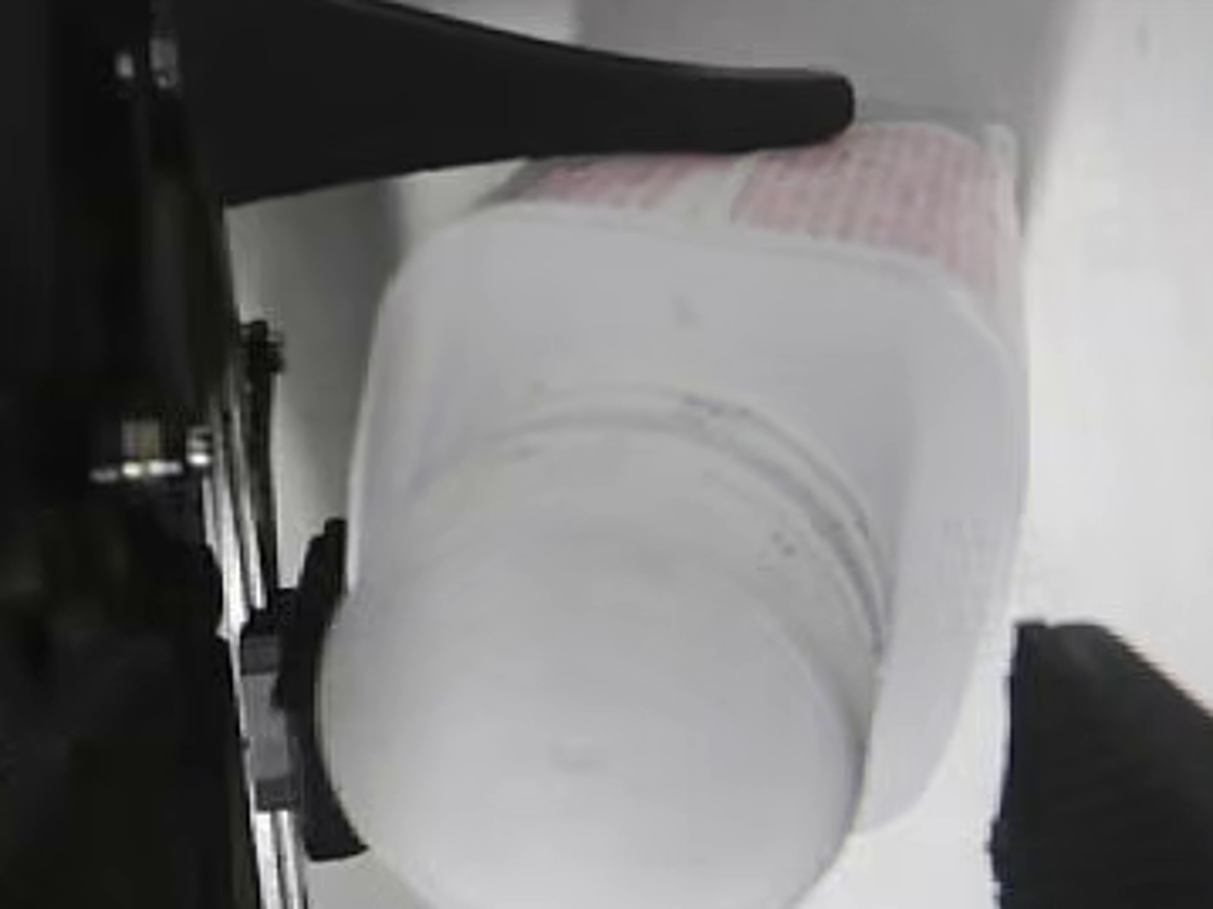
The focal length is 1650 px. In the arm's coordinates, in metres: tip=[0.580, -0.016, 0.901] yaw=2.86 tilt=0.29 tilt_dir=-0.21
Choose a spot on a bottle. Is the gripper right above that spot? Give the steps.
Bottle: at (883, 329)
Going straight down, the gripper lands at: (599, 752)
Offset right in the picture ≈ 0.016 m
Offset up in the picture ≈ 0.024 m
Picture right, in the arm's axes = (cos(yaw), sin(yaw)) = (cos(2.86), sin(2.86)) = (-0.961, 0.278)
Picture up, in the arm's axes = (-sin(yaw), cos(yaw)) = (-0.278, -0.961)
Move = offset right · picture right + offset up · picture up = 0.016 · (-0.961, 0.278) + 0.024 · (-0.278, -0.961) = (-0.022, -0.019) m
New position = tip + move = (0.580, -0.016) + (-0.022, -0.019) = (0.558, -0.035) m
Distance to move = √((-0.022)² + (-0.019)²) = 0.029 m
Lined up (within 0.02 m)? 0.029 ≥ 0.02, so no
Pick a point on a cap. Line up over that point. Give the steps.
Cap: at (589, 718)
Going straight down, the gripper lands at: (599, 752)
Offset right in the picture ≈ 0.002 m
Offset up in the picture ≈ 0.009 m
Picture right, in the arm's axes = (cos(yaw), sin(yaw)) = (cos(2.86), sin(2.86)) = (-0.961, 0.278)
Picture up, in the arm's axes = (-sin(yaw), cos(yaw)) = (-0.278, -0.961)
Move = offset right · picture right + offset up · picture up = 0.002 · (-0.961, 0.278) + 0.009 · (-0.278, -0.961) = (-0.004, -0.008) m
New position = tip + move = (0.580, -0.016) + (-0.004, -0.008) = (0.576, -0.024) m
Distance to move = √((-0.004)² + (-0.008)²) = 0.009 m
Already lined up (within 0.02 m)? 0.009 < 0.02, so yes
